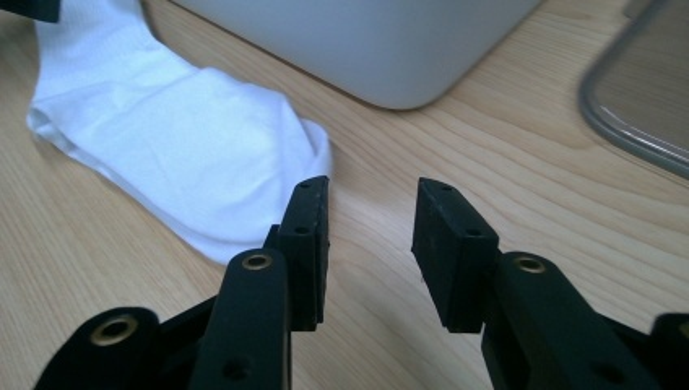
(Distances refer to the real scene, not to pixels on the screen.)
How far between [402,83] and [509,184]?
2.70 inches

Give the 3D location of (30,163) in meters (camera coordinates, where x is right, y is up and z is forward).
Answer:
(-0.173, 0.017, 0.194)

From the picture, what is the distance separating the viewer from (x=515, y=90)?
0.191 metres

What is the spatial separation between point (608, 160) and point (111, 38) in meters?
0.310

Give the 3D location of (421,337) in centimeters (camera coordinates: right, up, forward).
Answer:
(2.8, -5.2, 12.9)

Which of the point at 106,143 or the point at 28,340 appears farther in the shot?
the point at 106,143

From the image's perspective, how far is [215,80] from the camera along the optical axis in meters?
0.199

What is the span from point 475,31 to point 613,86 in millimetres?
79

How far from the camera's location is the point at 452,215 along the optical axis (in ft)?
0.267

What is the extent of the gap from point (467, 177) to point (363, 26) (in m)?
0.082

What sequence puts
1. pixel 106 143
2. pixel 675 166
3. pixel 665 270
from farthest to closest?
pixel 106 143, pixel 675 166, pixel 665 270

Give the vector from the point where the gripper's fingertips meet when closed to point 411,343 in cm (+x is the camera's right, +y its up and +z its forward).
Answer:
(1.6, -4.7, 1.5)

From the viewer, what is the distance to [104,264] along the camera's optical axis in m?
0.155

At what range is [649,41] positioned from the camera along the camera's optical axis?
19.8 cm

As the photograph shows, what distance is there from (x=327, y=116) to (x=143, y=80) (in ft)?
0.397

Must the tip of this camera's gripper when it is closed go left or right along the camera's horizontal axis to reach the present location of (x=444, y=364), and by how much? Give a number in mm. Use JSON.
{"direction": "right", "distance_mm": 26}

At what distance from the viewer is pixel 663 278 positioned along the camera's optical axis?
0.132 meters

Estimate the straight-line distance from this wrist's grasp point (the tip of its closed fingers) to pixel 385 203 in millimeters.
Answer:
49

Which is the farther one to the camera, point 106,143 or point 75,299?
point 106,143

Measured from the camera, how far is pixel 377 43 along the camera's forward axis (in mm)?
154

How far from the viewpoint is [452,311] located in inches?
3.07

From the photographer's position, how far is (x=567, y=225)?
147mm

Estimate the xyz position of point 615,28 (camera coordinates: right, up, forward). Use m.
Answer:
(0.163, 0.100, 0.211)

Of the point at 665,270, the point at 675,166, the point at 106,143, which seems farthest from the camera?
the point at 106,143

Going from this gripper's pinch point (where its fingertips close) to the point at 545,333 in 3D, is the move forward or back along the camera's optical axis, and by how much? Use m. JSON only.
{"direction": "back", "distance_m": 0.059}

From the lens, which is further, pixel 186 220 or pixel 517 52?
pixel 517 52

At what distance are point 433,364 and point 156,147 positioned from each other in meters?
0.165
